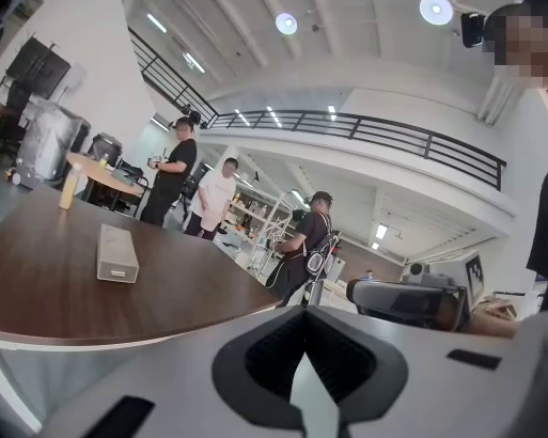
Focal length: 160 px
Which is closer to where the photo was taken from, the spot at pixel (351, 199) or the spot at pixel (283, 133)? Answer in a sentence. Of the spot at pixel (283, 133) and the spot at pixel (351, 199), the one nearer the lens is the spot at pixel (283, 133).
Range to the spot at pixel (276, 100)? Use m. Answer in a sentence. From the lens, the spot at pixel (276, 100) is about 3.93 meters away.
Which is nearer to us in this shot, the spot at pixel (218, 349) or the spot at pixel (183, 259)? Answer in a sentence. From the camera's viewpoint, the closer of the spot at pixel (218, 349) and the spot at pixel (183, 259) is the spot at pixel (218, 349).
Is the spot at pixel (285, 154) farther from the camera than the spot at pixel (186, 109), or is it the other way around? Answer in a sentence. As for the spot at pixel (285, 154) and the spot at pixel (186, 109), the farther away is the spot at pixel (186, 109).
The spot at pixel (186, 109) is how far from the spot at pixel (351, 199)? Use m. Answer in a sentence. distance from the spot at pixel (351, 199) to the spot at pixel (186, 109) is roughly 5.36 meters
Measure the spot at pixel (285, 154) to the spot at pixel (183, 259), straight line. Use m. Answer in a sentence. The vector from the spot at pixel (285, 154) to the spot at pixel (183, 259) has a length of 2.44 meters.
